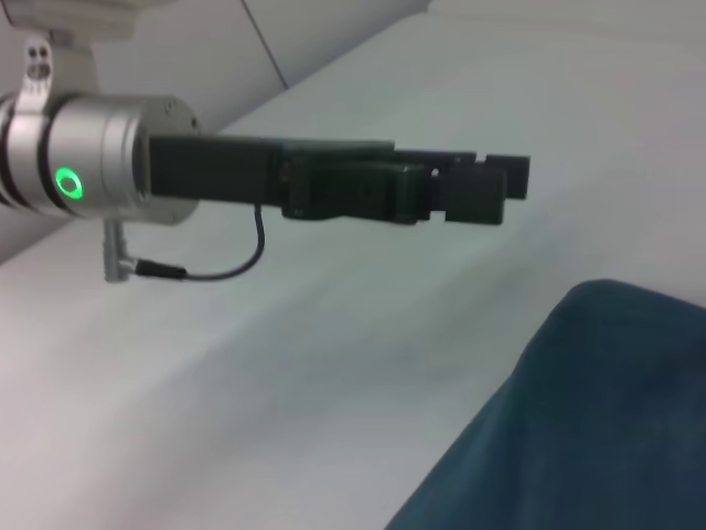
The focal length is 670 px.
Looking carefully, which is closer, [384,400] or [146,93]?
[384,400]

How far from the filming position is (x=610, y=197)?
37.2 cm

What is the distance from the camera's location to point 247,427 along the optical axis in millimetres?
355

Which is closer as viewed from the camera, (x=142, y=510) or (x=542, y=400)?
(x=542, y=400)

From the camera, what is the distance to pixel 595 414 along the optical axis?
0.27m

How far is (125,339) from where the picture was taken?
479 millimetres

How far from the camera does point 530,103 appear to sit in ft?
1.62

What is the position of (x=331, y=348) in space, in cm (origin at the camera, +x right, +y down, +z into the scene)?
(-1.6, 4.5, 37.3)

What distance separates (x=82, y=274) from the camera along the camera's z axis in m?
0.60

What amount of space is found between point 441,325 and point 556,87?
24.4cm

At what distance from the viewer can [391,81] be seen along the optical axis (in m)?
0.65

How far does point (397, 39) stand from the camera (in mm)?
730

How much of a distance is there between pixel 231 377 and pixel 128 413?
0.07 m

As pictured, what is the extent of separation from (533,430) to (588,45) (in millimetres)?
365

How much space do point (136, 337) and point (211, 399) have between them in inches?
4.60

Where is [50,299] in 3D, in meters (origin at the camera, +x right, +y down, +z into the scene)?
(-0.267, 0.027, 0.584)

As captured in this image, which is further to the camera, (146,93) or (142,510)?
(146,93)
